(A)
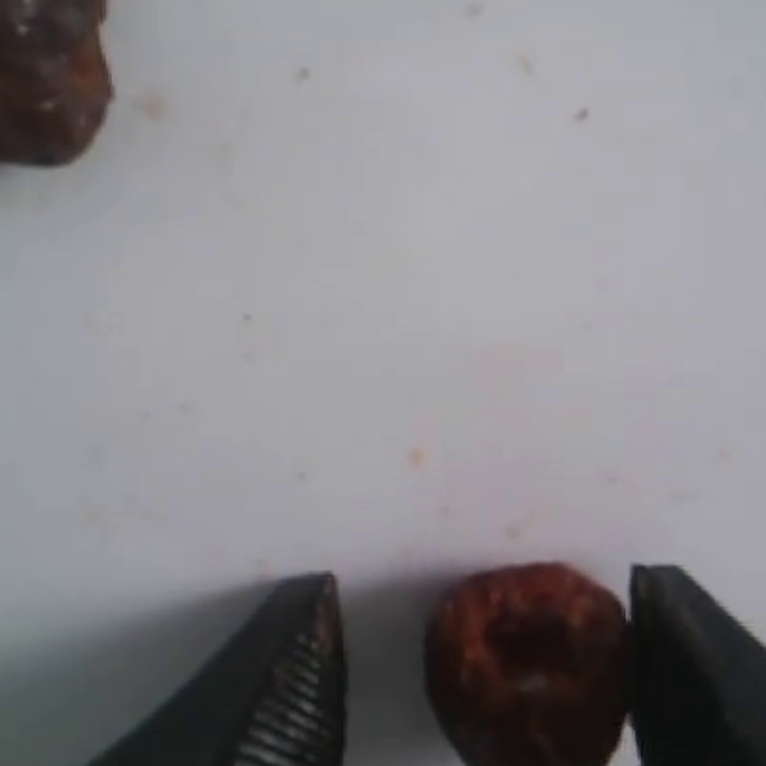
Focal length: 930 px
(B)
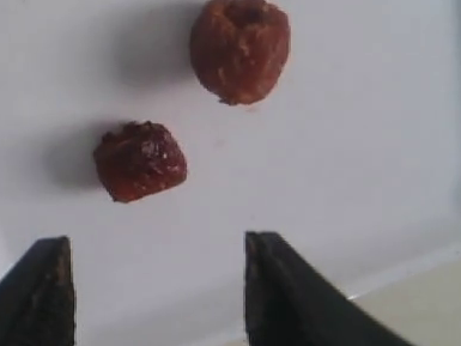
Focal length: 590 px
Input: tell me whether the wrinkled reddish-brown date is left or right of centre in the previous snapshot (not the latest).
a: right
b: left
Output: a
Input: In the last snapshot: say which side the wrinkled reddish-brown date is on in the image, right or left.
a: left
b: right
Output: a
